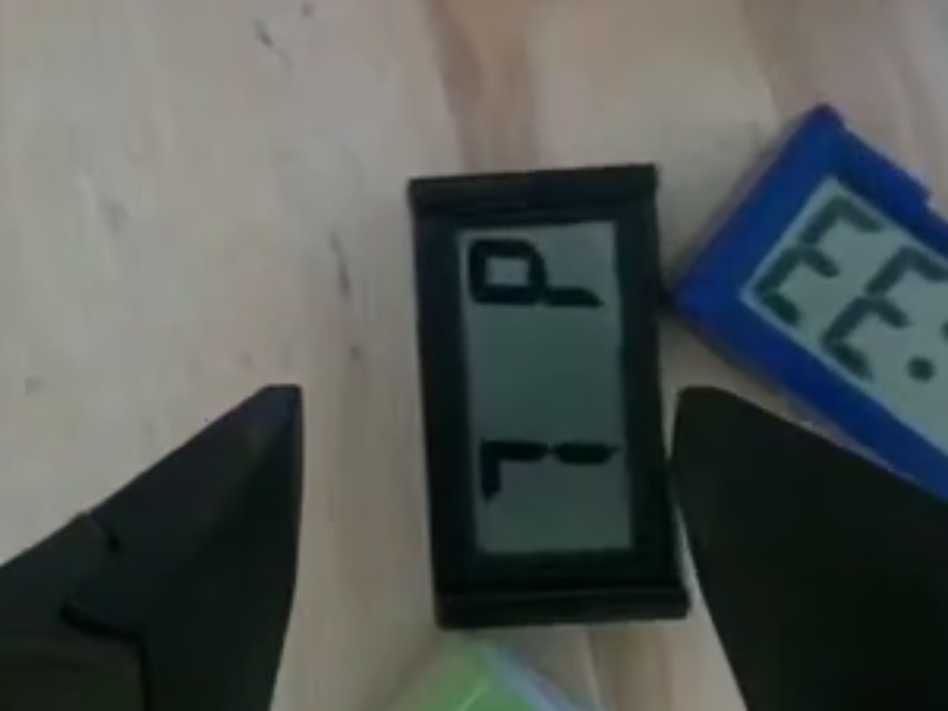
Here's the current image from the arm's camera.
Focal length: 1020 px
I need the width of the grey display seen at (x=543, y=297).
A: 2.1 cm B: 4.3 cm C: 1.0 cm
A: 2.1 cm
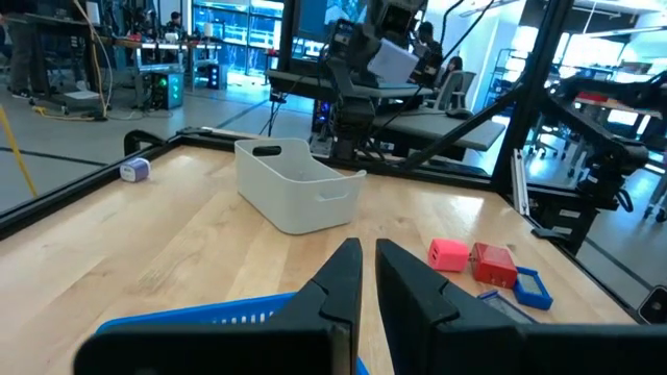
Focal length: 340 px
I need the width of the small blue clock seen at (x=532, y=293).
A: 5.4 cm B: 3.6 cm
B: 3.6 cm
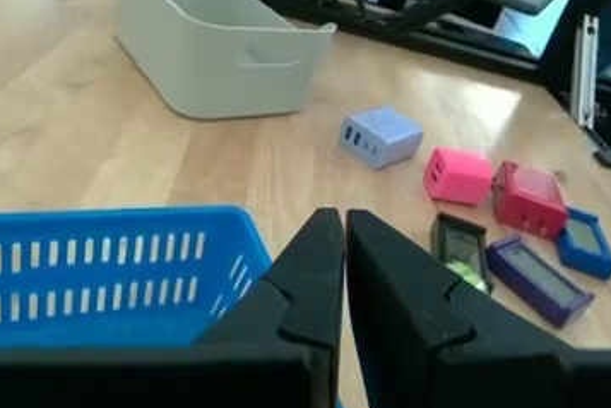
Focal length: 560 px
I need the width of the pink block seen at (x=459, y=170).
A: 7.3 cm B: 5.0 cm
B: 5.0 cm
